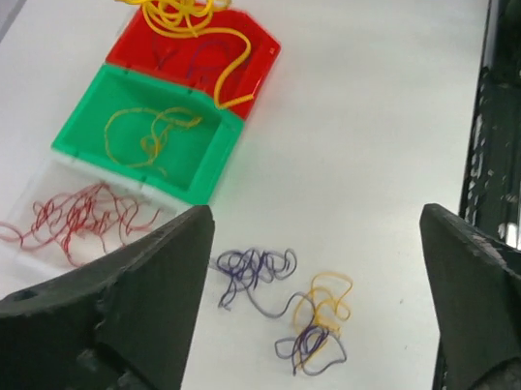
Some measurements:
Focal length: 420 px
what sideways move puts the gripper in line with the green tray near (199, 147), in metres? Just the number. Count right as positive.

-0.154

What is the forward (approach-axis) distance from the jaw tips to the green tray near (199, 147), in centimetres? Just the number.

27.6

